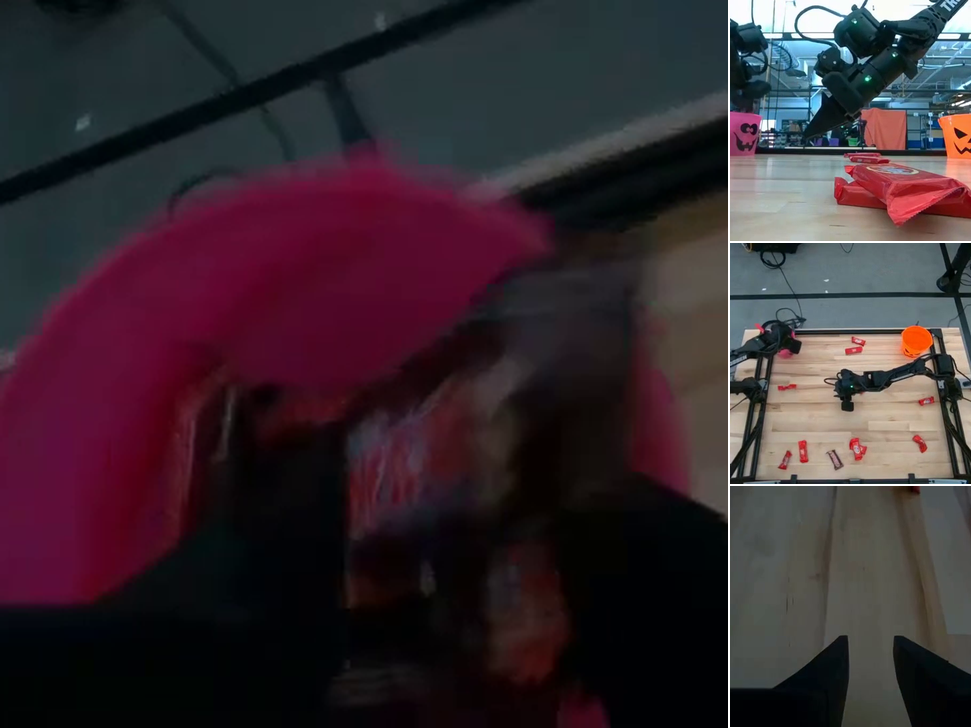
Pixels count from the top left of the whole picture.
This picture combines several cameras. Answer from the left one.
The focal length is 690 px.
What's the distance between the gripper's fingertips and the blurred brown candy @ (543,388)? About 2.3 centimetres.
